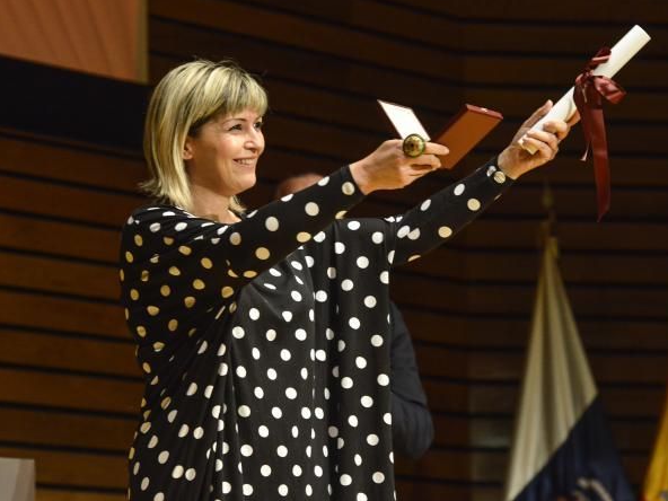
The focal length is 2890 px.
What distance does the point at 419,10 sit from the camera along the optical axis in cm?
1124

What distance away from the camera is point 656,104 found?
1135 centimetres

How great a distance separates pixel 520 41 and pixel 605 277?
39.0 inches

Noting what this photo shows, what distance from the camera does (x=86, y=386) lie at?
9.43m

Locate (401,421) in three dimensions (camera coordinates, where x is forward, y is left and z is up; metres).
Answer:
(7.64, -0.18, -0.45)

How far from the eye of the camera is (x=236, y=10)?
10.3m

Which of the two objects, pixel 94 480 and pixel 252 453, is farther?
pixel 94 480

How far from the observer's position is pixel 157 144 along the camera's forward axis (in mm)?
4726

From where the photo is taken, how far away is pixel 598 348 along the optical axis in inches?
439

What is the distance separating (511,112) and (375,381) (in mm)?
6723

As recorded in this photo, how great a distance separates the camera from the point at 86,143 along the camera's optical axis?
9.45 m

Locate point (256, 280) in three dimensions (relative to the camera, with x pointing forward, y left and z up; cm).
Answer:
(459, 12, -5)

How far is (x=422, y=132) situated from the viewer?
4092 millimetres

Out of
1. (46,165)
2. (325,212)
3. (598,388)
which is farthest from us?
(598,388)

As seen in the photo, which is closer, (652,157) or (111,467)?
(111,467)

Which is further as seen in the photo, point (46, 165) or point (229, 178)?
point (46, 165)

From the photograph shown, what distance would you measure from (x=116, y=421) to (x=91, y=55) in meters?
1.54

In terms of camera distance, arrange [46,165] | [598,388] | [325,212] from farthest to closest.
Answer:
[598,388]
[46,165]
[325,212]

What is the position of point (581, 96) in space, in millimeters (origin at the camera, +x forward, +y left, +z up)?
(4577, -392, 244)

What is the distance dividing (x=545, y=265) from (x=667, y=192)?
1066 mm

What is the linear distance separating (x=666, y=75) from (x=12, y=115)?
3336 millimetres

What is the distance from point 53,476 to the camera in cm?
921

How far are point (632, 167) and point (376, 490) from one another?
6.93 m
